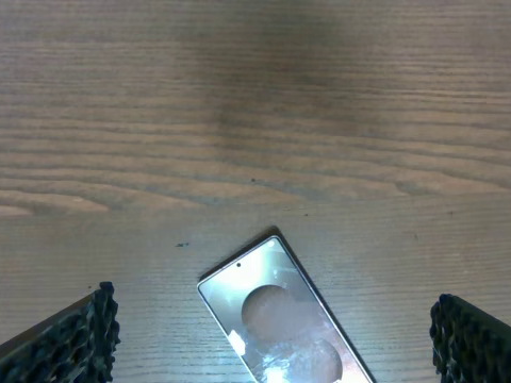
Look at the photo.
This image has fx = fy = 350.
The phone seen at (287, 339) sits 0.199 meters from the gripper's fingertips.
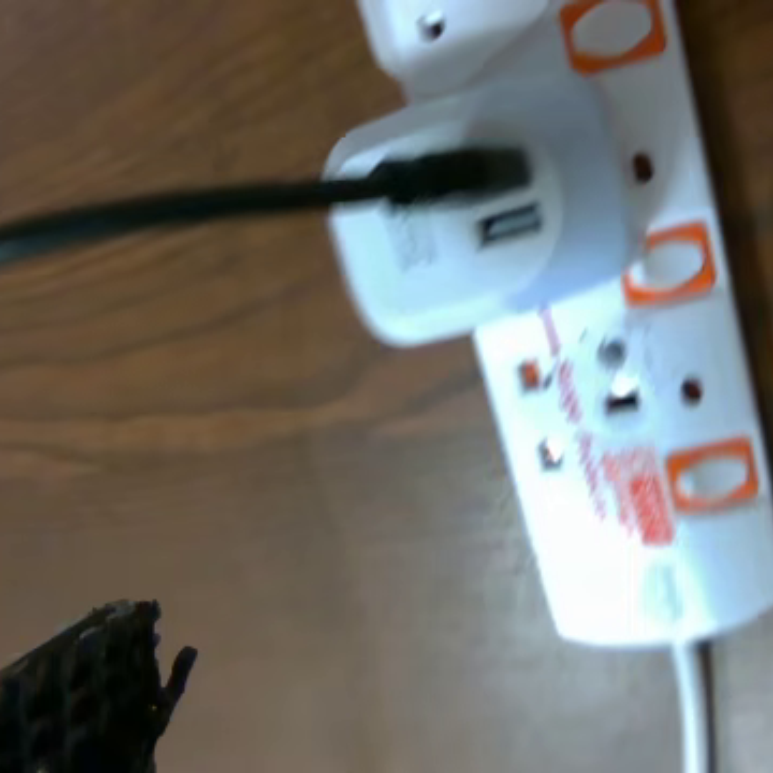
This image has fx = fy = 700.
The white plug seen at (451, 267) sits 0.080 meters from the gripper's fingertips.
